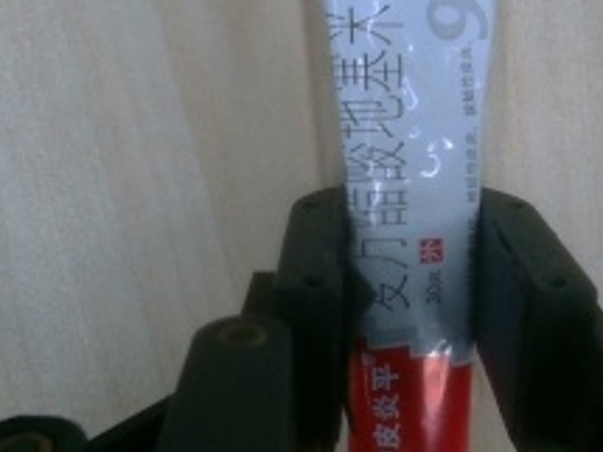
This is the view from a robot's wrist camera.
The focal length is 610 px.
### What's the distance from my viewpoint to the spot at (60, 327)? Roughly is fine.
5 inches, roughly.

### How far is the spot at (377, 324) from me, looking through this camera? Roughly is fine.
About 3 inches from the camera.

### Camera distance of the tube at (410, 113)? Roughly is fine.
I'd say 3 inches.

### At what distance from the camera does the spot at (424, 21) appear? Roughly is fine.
About 3 inches from the camera.

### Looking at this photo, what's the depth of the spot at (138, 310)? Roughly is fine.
Around 5 inches.

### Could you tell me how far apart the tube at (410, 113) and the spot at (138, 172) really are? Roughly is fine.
My estimate is 2 inches.

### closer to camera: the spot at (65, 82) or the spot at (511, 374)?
the spot at (511, 374)

